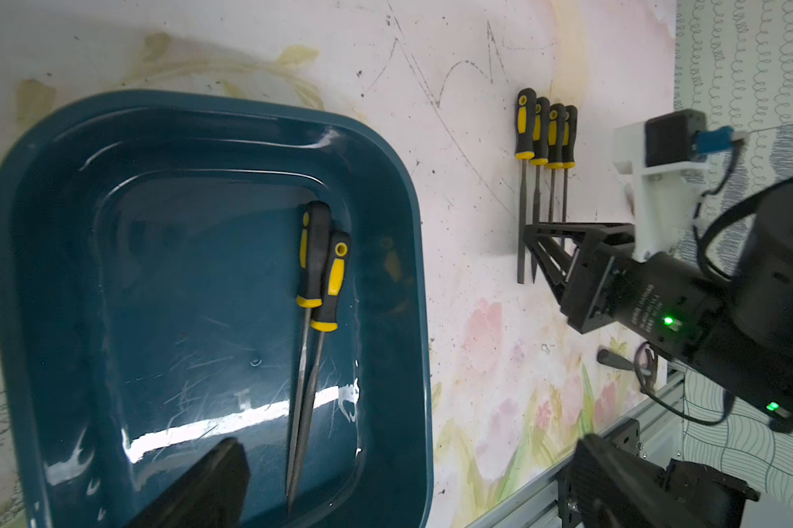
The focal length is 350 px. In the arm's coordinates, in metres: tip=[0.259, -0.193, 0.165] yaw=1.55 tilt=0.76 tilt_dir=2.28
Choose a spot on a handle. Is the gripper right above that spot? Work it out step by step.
Handle: at (323, 315)
Going straight down, the gripper lands at: (274, 350)
Offset right in the image: about 0.027 m
Offset up in the image: about 0.020 m
Image right, in the arm's axes = (cos(yaw), sin(yaw)) = (cos(1.55), sin(1.55)) = (0.021, 1.000)
Image up, in the arm's axes = (-sin(yaw), cos(yaw)) = (-1.000, 0.021)
Move = offset right * image right + offset up * image up = 0.027 * (0.021, 1.000) + 0.020 * (-1.000, 0.021) = (-0.019, 0.027) m
Target = tip + move = (0.259, -0.193) + (-0.019, 0.027) = (0.240, -0.166) m
Distance to move = sqrt((-0.019)^2 + 0.027^2) = 0.033 m
Lined up (within 0.02 m)? 0.033 >= 0.02, so no
